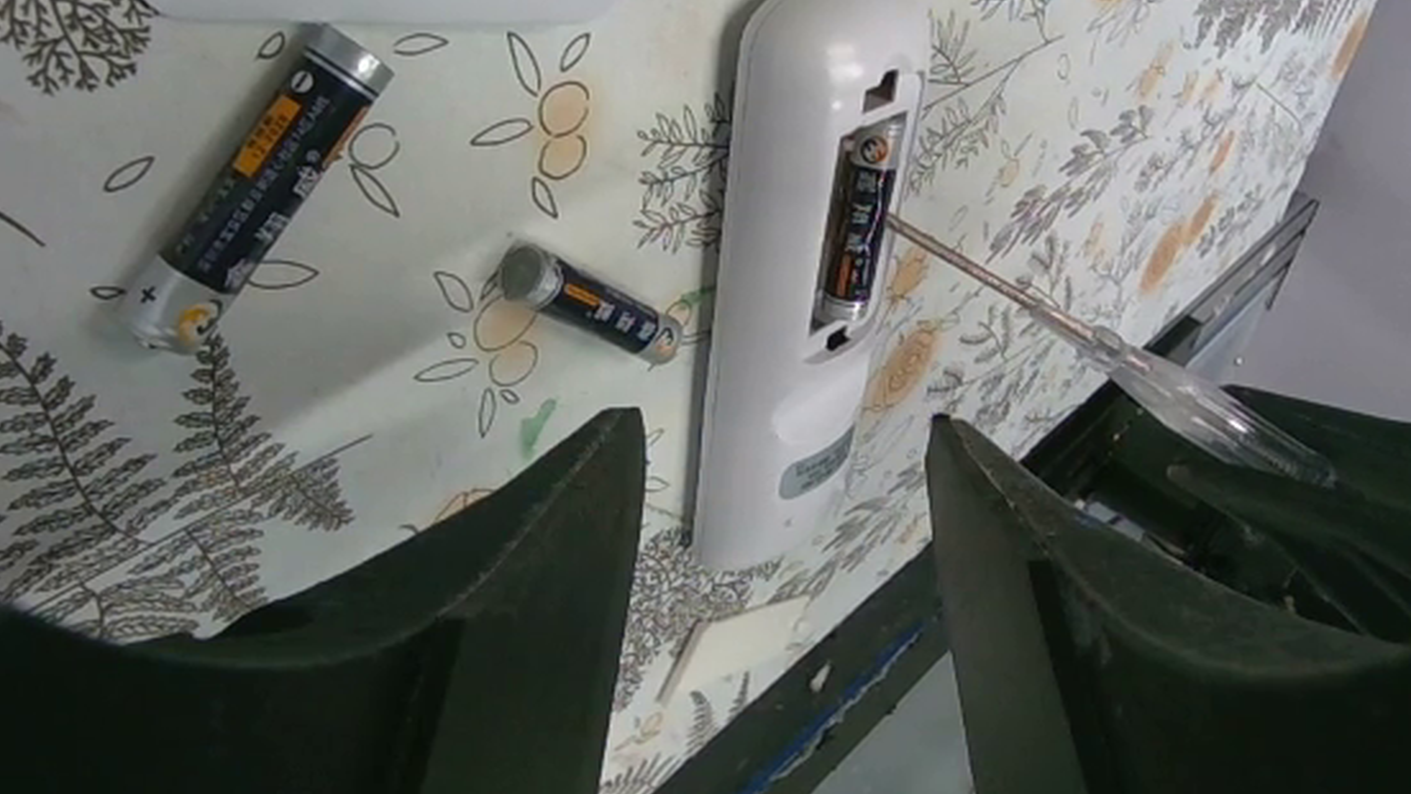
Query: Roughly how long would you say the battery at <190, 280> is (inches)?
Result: about 1.6 in
